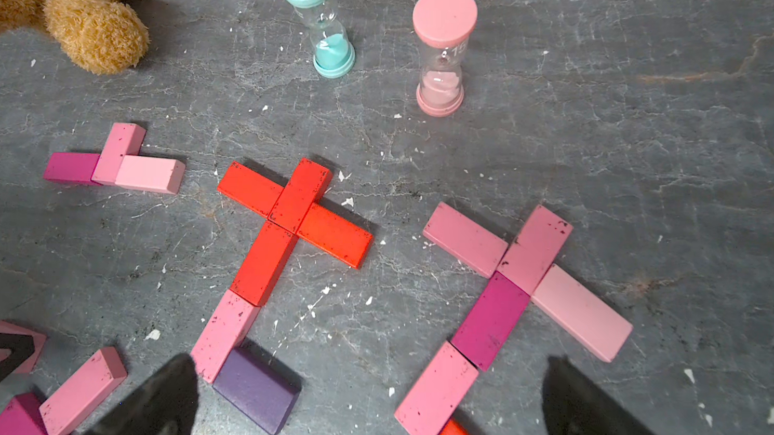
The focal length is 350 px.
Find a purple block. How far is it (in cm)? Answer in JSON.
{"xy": [491, 320], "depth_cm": 25.1}
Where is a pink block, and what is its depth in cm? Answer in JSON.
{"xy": [564, 298], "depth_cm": 24.7}
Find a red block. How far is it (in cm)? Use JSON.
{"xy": [269, 253], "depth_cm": 29.0}
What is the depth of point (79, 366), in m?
0.30
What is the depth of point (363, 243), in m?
0.28
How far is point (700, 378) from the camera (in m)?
0.23
